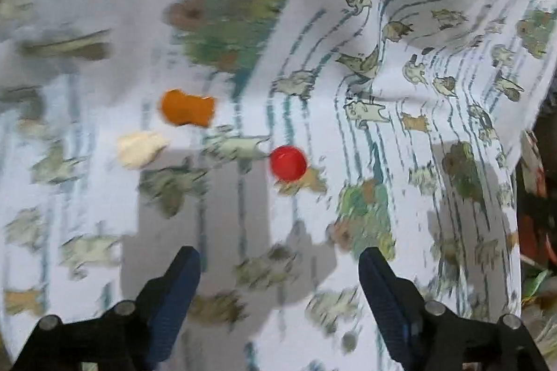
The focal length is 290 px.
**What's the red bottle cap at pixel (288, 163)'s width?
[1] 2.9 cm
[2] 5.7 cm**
1

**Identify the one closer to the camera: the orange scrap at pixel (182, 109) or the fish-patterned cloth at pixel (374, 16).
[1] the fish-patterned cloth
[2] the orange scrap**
1

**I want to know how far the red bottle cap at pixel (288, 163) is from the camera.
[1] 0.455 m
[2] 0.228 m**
2

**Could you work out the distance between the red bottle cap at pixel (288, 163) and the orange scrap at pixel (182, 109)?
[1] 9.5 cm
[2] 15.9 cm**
1

